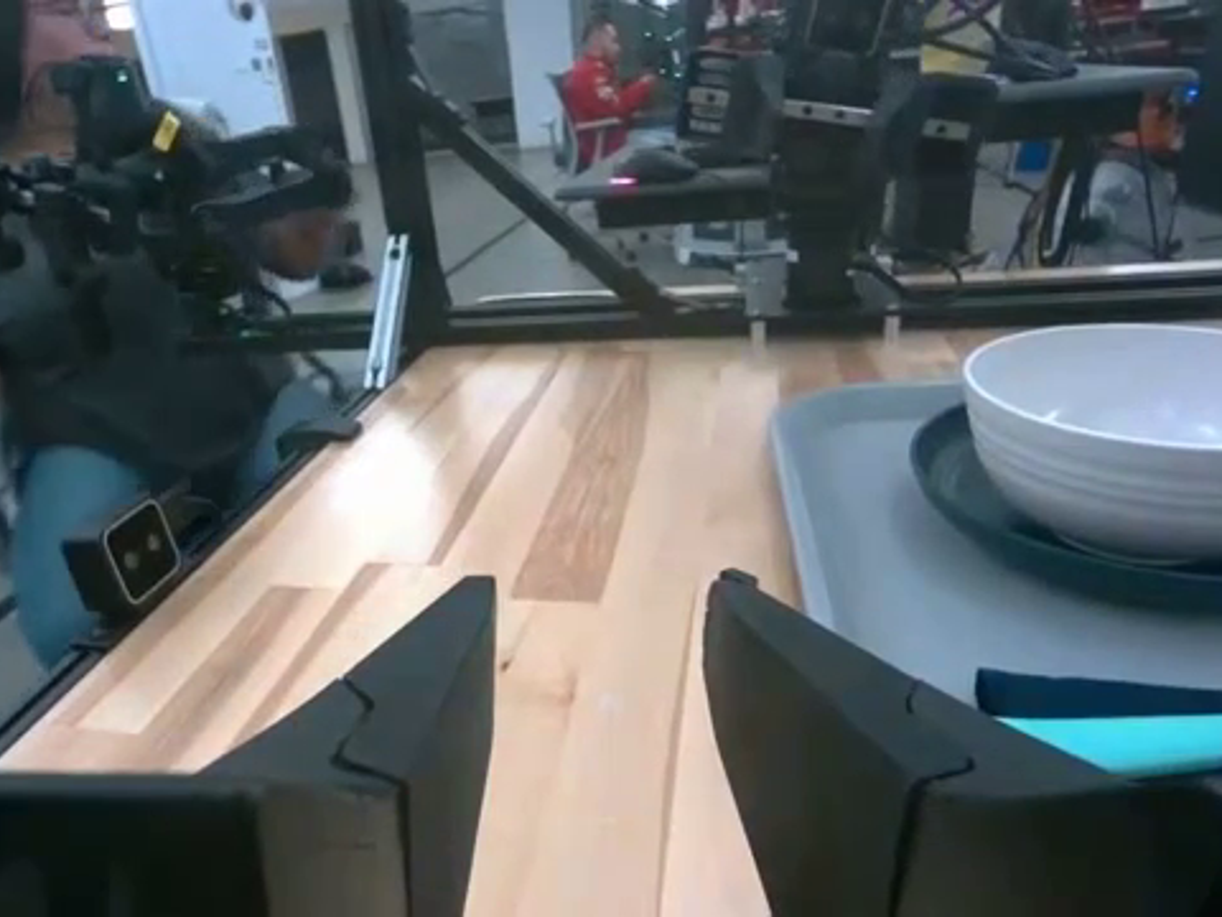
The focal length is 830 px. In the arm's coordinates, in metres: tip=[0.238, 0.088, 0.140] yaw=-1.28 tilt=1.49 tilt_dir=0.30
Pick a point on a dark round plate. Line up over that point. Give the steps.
Dark round plate: pixel (1103, 574)
Going straight down, the gripper lands: below the picture
Offset right in the picture ≈ 0.213 m
Offset up in the picture ≈ 0.188 m
Picture right, in the arm's axes = (cos(yaw), sin(yaw)) = (cos(-1.28), sin(-1.28)) = (0.287, -0.958)
Picture up, in the arm's axes = (-sin(yaw), cos(yaw)) = (0.958, 0.287)
Move = offset right × picture right + offset up × picture up = 0.213 × (0.287, -0.958) + 0.188 × (0.958, 0.287) = (0.241, -0.150) m
Goal = tip + move = (0.238, 0.088) + (0.241, -0.150) = (0.479, -0.062) m
Distance to move = √(0.241² + (-0.150)²) = 0.284 m
Lined up already (within 0.02 m)? 0.284 ≥ 0.02, so no
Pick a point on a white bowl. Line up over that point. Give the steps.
White bowl: pixel (1108, 398)
Going straight down, the gripper lands: below the picture
Offset right in the picture ≈ 0.278 m
Offset up in the picture ≈ 0.299 m
Picture right, in the arm's axes = (cos(yaw), sin(yaw)) = (cos(-1.28), sin(-1.28)) = (0.287, -0.958)
Picture up, in the arm's axes = (-sin(yaw), cos(yaw)) = (0.958, 0.287)
Move = offset right × picture right + offset up × picture up = 0.278 × (0.287, -0.958) + 0.299 × (0.958, 0.287) = (0.366, -0.181) m
Goal = tip + move = (0.238, 0.088) + (0.366, -0.181) = (0.604, -0.093) m
Distance to move = √(0.366² + (-0.181)²) = 0.408 m
Lined up already (within 0.02 m)? 0.408 ≥ 0.02, so no
